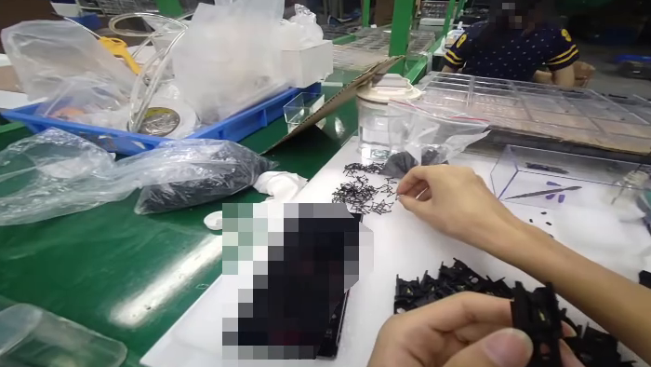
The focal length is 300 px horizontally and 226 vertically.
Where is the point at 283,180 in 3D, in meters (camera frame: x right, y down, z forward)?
(-0.056, -0.006, 0.414)

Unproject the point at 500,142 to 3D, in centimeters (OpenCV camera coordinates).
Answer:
(29.0, -8.9, 46.3)

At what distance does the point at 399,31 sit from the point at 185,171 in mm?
595

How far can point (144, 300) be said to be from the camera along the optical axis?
299mm

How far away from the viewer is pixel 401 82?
0.400 metres

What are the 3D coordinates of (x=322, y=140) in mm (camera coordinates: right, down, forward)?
(-5, -127, 659)

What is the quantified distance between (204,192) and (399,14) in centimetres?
62.5

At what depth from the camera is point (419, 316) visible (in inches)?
6.03

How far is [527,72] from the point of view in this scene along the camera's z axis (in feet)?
3.315

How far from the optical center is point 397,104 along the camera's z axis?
1.081 feet

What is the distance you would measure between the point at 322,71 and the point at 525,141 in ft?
1.683

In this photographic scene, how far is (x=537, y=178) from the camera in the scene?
38.1 centimetres

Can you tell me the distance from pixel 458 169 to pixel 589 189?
0.238 m

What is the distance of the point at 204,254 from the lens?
0.331m

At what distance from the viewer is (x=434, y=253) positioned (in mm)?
277

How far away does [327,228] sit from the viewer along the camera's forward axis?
28.1cm
